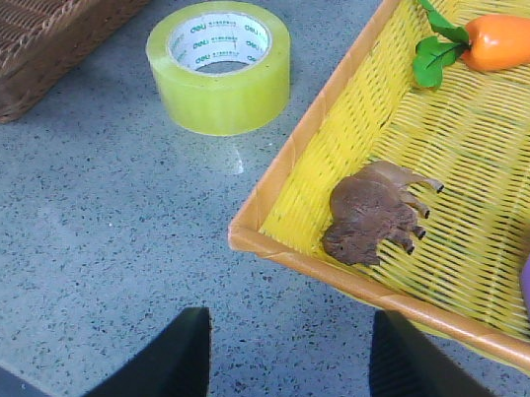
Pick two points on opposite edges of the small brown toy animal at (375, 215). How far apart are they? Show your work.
Actual size ≈ 6.0 cm
Edges: (330, 200), (425, 233)
Size in the image = √((425 - 330)² + (233 - 200)²) = 101 px
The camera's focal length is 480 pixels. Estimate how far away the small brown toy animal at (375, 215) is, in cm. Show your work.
Distance from the camera = focal length · actual size / size in the image = 480 · 6.0 / 101 = 28.5 cm
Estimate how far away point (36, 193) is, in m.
0.350
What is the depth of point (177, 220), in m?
0.339
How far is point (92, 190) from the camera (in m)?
0.353
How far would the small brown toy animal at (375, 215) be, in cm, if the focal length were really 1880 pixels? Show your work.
Distance from the camera = focal length · actual size / size in the image = 1880 · 6.0 / 101 = 111.7 cm
